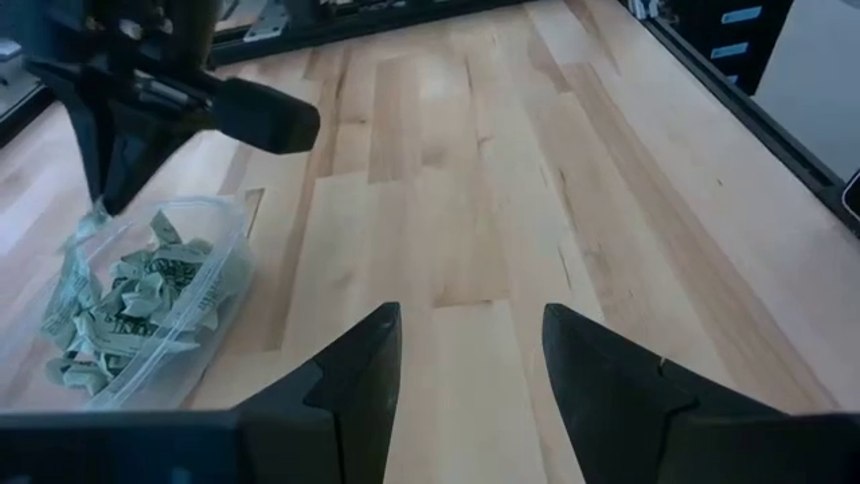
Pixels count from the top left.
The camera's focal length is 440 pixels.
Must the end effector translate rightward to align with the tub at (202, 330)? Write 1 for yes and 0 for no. 0
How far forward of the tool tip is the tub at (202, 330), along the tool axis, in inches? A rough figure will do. Around 4 in forward.
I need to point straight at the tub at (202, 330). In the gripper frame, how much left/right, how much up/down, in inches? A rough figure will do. It's 5 in left and 3 in down in the gripper's frame.
